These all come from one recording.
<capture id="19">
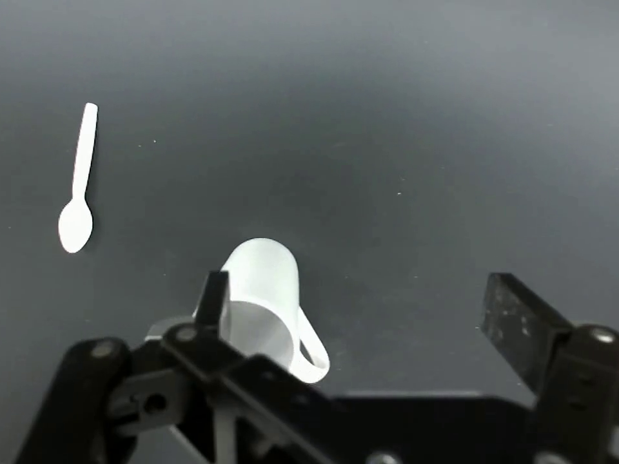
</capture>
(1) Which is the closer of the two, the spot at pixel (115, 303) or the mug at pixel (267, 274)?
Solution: the mug at pixel (267, 274)
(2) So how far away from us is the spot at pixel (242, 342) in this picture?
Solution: about 33.2cm
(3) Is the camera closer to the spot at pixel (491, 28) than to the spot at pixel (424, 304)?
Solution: yes
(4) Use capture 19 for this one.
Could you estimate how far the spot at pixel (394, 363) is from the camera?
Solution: about 50.7cm
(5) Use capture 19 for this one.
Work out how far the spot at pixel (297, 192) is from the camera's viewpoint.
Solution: about 44.0cm
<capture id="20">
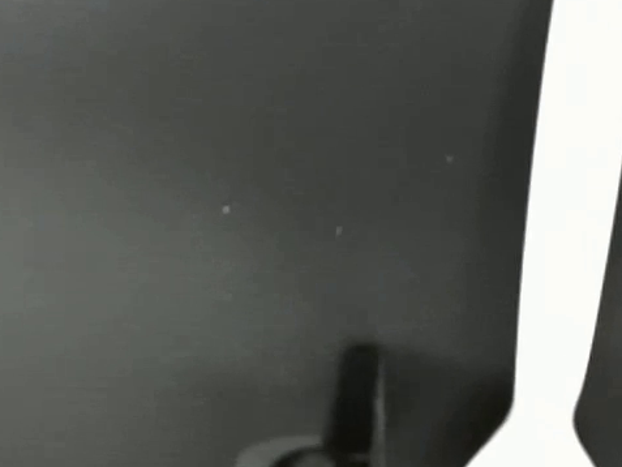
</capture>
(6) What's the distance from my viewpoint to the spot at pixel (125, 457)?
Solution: about 17.9cm
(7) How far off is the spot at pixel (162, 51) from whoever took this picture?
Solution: about 15.3cm
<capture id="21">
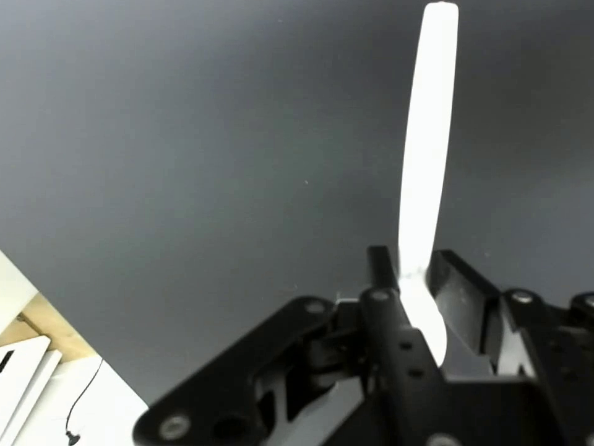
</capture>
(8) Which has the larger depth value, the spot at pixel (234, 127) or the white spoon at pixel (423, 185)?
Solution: the spot at pixel (234, 127)
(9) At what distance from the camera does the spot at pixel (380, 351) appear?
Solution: about 9.7cm
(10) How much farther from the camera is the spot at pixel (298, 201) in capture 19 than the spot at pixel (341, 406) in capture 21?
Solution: 6.0cm
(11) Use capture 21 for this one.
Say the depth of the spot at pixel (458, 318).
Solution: about 13.5cm
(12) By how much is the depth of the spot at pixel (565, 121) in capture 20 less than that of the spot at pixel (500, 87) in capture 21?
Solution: 8.3cm
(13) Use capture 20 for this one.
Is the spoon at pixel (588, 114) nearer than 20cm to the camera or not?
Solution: yes
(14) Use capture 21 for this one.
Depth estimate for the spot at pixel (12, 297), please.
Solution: about 166.5cm
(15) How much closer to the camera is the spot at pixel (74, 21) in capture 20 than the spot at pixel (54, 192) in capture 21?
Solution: 14.8cm
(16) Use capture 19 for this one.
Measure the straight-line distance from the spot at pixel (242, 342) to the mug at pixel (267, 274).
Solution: about 6.5cm
